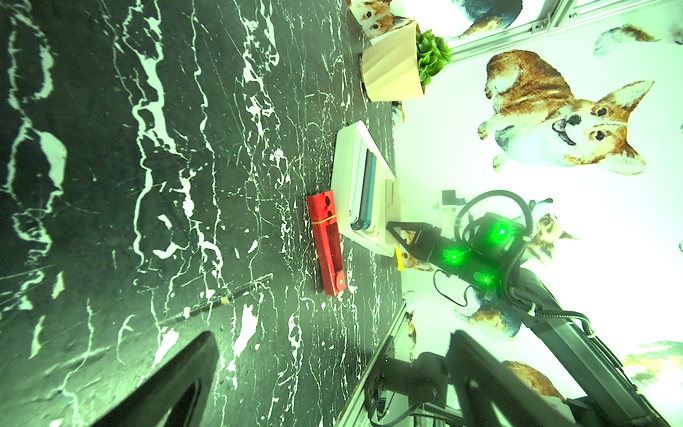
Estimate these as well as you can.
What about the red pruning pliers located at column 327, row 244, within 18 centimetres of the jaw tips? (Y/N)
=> N
